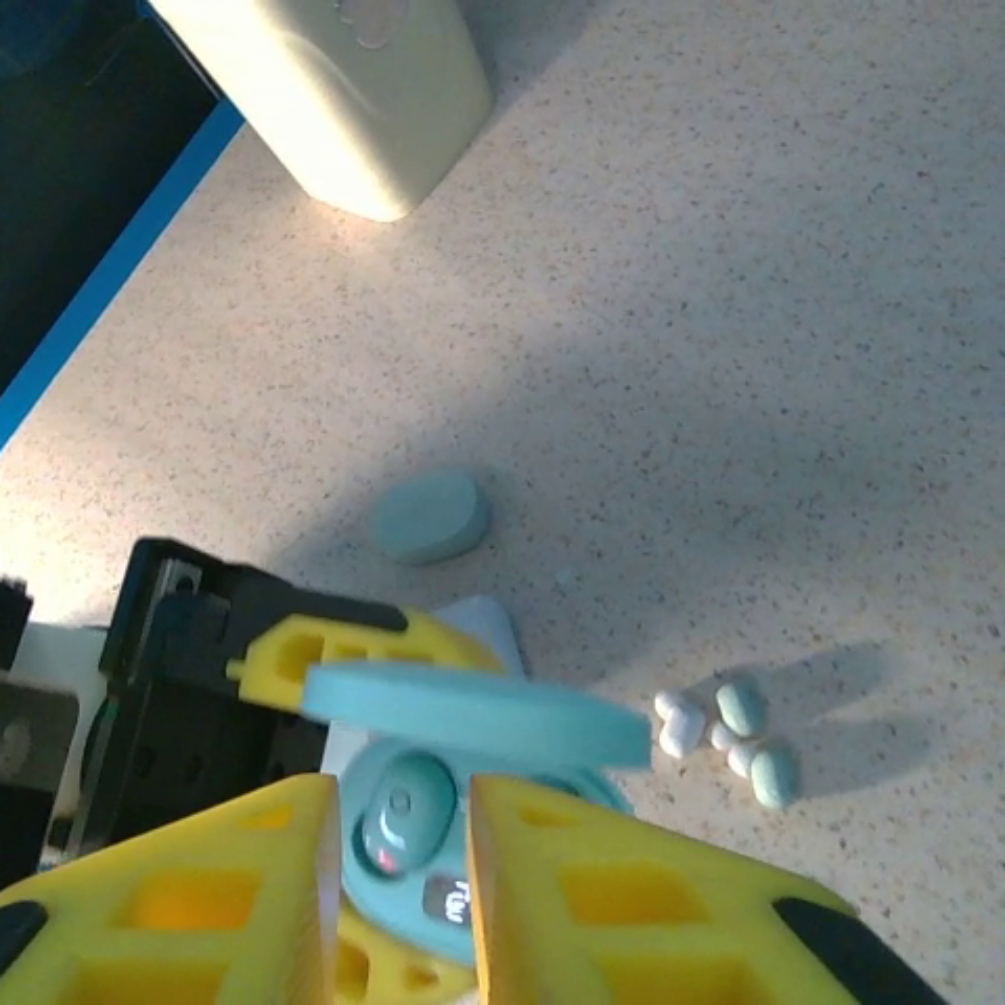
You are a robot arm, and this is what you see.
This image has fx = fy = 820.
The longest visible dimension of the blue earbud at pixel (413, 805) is 0.9 inches.
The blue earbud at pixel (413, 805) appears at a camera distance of 5.9 inches.
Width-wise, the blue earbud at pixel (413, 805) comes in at 0.6 inches.
